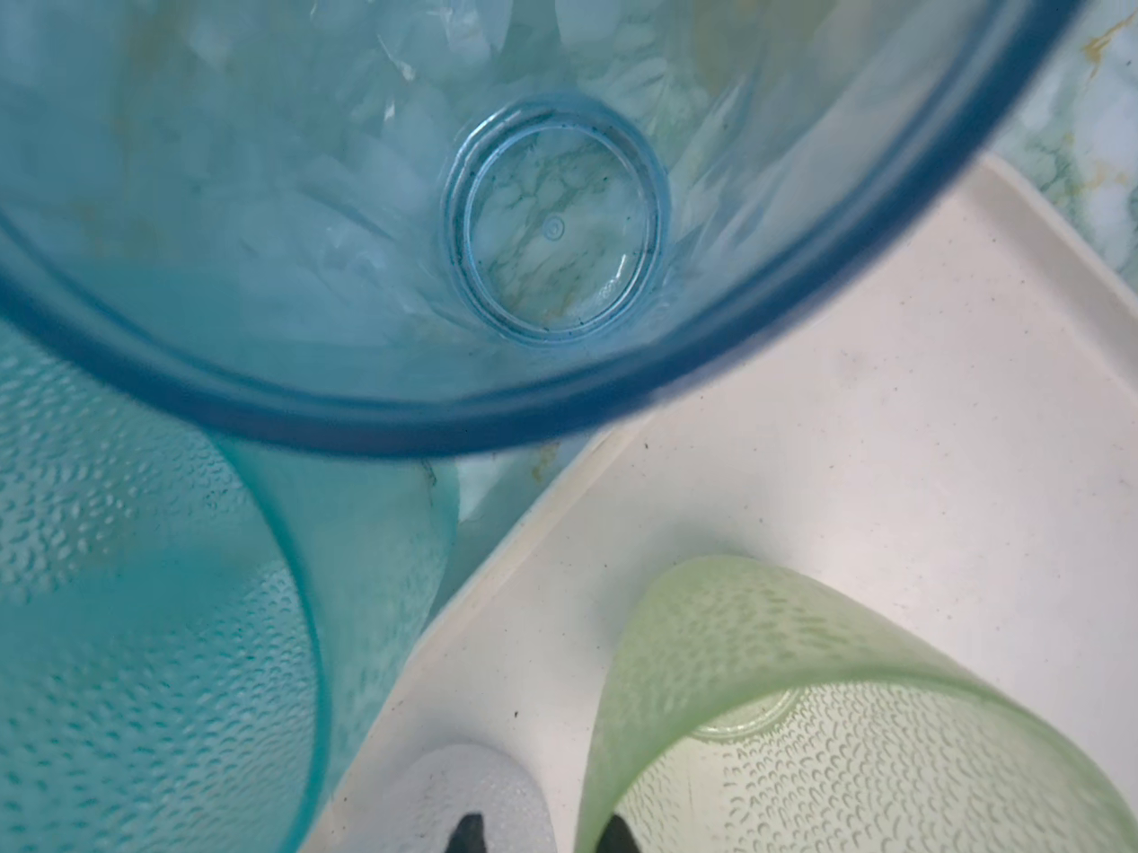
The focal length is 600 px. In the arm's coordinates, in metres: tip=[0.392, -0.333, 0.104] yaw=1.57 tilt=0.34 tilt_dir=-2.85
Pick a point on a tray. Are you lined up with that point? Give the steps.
Tray: at (943, 468)
Where the gripper would land: (558, 639)
Offset right in the image ~ 0.103 m
Offset up in the image ~ 0.048 m
Image right, in the arm's axes = (cos(yaw), sin(yaw)) = (cos(1.57), sin(1.57)) = (0.001, 1.000)
Image up, in the arm's axes = (-sin(yaw), cos(yaw)) = (-1.000, 0.001)
Move = offset right * image right + offset up * image up = 0.103 * (0.001, 1.000) + 0.048 * (-1.000, 0.001) = (-0.048, 0.103) m
Goal = tip + move = (0.392, -0.333) + (-0.048, 0.103) = (0.344, -0.230) m
Distance to move = sqrt((-0.048)**2 + 0.103**2) = 0.114 m
Lined up (within 0.02 m)? 0.114 >= 0.02, so no
